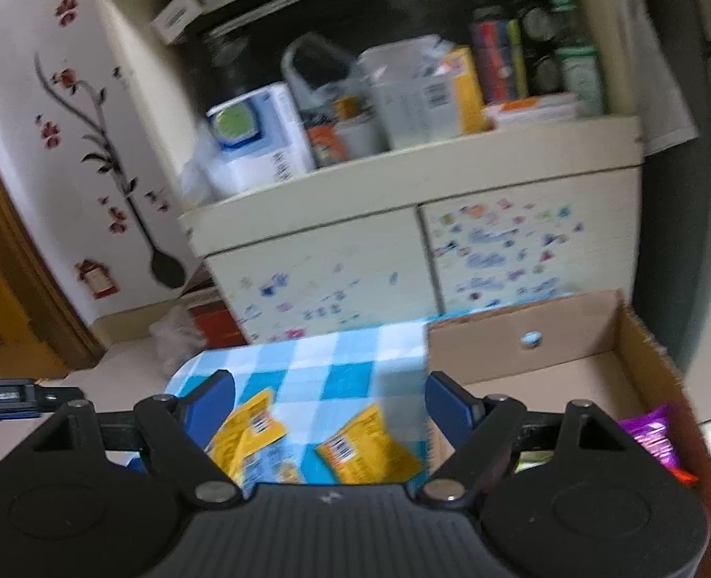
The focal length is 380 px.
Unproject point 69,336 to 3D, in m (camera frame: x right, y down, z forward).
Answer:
(-1.013, 0.173, 1.101)

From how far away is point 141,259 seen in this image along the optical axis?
1.071 metres

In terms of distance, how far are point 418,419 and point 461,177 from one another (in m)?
0.241

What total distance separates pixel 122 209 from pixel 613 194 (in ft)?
3.810

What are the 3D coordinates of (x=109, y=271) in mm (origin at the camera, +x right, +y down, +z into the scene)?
(-816, -57, 1110)

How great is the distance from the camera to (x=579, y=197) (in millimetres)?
365

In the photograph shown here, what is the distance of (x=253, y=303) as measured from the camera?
0.492 meters

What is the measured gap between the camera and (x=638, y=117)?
304 millimetres

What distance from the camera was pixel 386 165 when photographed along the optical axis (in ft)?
1.226

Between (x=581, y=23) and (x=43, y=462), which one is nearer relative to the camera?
(x=43, y=462)

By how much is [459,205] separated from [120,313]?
125.6 centimetres

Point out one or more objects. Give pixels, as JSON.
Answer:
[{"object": "purple pack", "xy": [651, 430]}]

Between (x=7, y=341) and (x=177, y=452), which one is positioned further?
(x=7, y=341)

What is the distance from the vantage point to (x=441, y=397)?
0.378ft

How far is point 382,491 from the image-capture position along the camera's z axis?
0.057 metres

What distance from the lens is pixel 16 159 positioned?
0.873 meters

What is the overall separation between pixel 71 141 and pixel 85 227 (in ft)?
0.959

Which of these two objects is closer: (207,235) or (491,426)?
(491,426)
